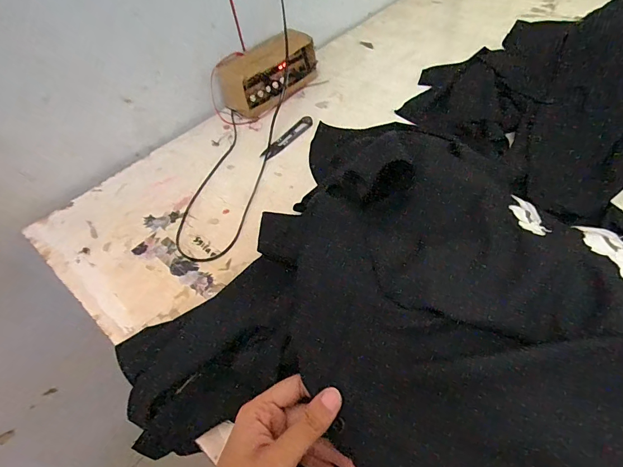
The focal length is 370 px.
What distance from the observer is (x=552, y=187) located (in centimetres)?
44.9

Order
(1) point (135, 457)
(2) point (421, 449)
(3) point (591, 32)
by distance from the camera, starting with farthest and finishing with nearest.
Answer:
(1) point (135, 457) > (3) point (591, 32) > (2) point (421, 449)

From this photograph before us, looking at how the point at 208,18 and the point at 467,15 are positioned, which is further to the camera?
the point at 467,15

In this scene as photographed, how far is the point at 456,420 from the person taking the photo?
329 millimetres

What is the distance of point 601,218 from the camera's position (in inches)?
16.79

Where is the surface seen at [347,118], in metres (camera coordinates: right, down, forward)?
(0.064, -0.197, 0.631)

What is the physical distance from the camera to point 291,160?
1.937 feet

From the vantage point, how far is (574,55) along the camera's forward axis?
0.55m

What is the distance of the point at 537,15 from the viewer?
78.6cm

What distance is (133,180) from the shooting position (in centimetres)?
60.8

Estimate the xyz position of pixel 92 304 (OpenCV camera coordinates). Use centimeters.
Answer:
(-26.6, 8.7, 48.3)

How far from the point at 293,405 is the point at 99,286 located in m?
0.34

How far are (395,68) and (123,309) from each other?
0.62m

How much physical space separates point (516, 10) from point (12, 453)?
136.3 cm

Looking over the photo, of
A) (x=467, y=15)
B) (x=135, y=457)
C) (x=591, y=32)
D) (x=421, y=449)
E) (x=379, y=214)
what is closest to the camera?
(x=421, y=449)

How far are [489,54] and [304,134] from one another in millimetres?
347

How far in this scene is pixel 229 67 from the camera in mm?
665

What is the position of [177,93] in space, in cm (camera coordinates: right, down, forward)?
(-22.3, -23.6, 64.9)

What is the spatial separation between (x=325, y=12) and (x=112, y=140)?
501mm

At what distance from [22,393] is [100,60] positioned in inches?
23.74

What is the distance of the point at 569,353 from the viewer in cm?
32.7

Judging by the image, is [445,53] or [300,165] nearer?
[300,165]
